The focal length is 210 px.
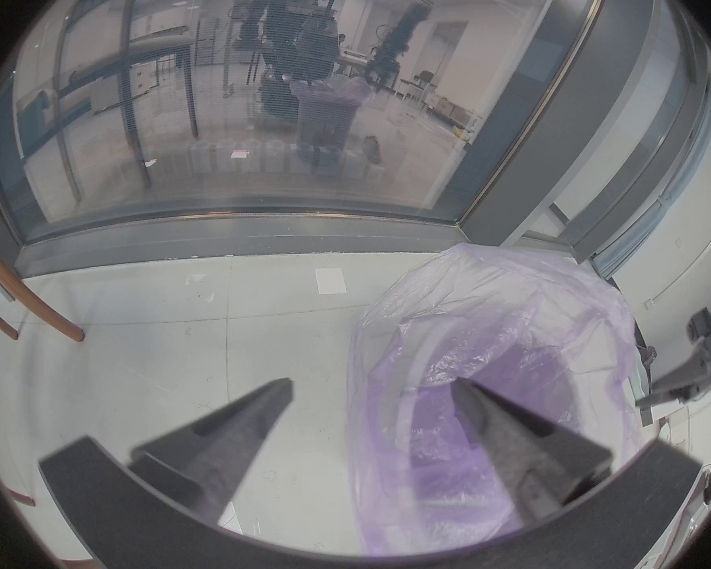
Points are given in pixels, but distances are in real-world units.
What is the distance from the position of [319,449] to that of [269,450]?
7.4 cm

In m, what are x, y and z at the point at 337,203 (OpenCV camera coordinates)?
(-0.045, -0.196, 0.477)

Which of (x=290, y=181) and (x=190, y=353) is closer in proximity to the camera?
(x=190, y=353)

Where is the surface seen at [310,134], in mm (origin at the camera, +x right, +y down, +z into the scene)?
(-88, -281, 332)

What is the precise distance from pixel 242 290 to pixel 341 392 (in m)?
0.26

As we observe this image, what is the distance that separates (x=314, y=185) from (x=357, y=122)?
6.34 inches

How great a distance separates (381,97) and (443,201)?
336 millimetres

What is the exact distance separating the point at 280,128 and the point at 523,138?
56.5cm

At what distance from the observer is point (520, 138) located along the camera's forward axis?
1.171 feet

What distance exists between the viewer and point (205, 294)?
13.43 inches

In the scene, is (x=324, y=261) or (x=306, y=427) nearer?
(x=306, y=427)

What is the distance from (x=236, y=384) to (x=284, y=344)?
101mm

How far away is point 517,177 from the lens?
39.1 cm

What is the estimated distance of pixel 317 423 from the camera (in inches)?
11.07

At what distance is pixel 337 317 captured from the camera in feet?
1.32

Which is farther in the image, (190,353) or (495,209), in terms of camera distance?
(495,209)

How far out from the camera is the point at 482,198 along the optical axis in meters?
0.50

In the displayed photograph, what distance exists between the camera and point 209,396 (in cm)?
25.5

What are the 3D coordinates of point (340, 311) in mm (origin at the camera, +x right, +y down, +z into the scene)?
(-29, 55, 411)

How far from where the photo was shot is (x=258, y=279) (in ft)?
1.29

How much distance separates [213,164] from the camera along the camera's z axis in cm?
32.2
